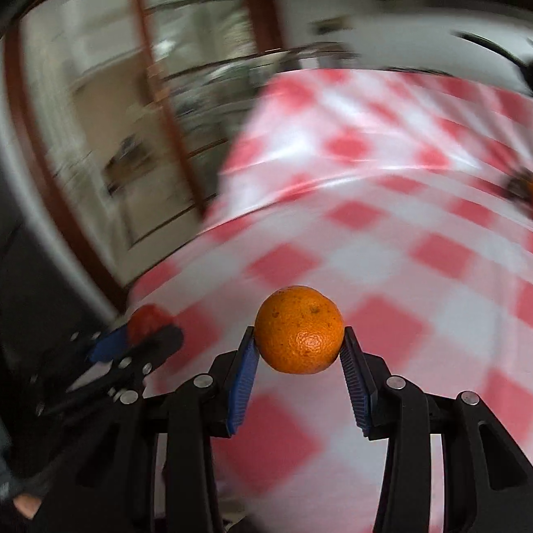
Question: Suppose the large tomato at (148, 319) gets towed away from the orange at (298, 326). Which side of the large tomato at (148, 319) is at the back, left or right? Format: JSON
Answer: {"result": "right"}

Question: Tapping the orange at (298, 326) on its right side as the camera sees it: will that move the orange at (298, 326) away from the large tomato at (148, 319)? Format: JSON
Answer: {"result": "no"}

